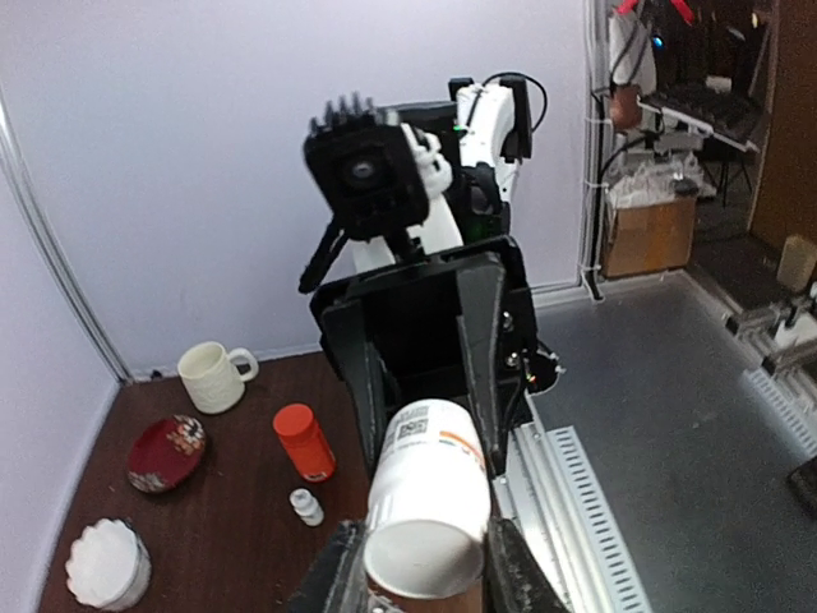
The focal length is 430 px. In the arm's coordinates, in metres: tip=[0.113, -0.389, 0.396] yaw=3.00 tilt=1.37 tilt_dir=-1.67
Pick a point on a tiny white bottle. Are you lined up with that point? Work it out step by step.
Tiny white bottle: pixel (304, 503)
Where the gripper would land if lowered vertically: (424, 542)
Offset right in the image ≈ -0.204 m
Offset up in the image ≈ 0.204 m
Image right, in the arm's axes = (cos(yaw), sin(yaw)) = (cos(3.00), sin(3.00)) = (-0.990, 0.141)
Image up, in the arm's axes = (-sin(yaw), cos(yaw)) = (-0.141, -0.990)
Move = offset right · image right + offset up · image up = -0.204 · (-0.990, 0.141) + 0.204 · (-0.141, -0.990) = (0.173, -0.231) m
Target = tip + move = (0.113, -0.389) + (0.173, -0.231) = (0.286, -0.620) m
Length of the move = √(0.173² + (-0.231)²) = 0.289 m
Lined up (within 0.02 m)? 0.289 ≥ 0.02, so no
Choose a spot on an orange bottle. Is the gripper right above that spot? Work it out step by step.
Orange bottle: pixel (296, 427)
Where the gripper would land if lowered vertically: (424, 542)
Offset right in the image ≈ -0.204 m
Offset up in the image ≈ 0.275 m
Image right, in the arm's axes = (cos(yaw), sin(yaw)) = (cos(3.00), sin(3.00)) = (-0.990, 0.141)
Image up, in the arm's axes = (-sin(yaw), cos(yaw)) = (-0.141, -0.990)
Move = offset right · image right + offset up · image up = -0.204 · (-0.990, 0.141) + 0.275 · (-0.141, -0.990) = (0.163, -0.301) m
Target = tip + move = (0.113, -0.389) + (0.163, -0.301) = (0.276, -0.690) m
Length of the move = √(0.163² + (-0.301)²) = 0.342 m
Lined up (within 0.02 m)? 0.342 ≥ 0.02, so no
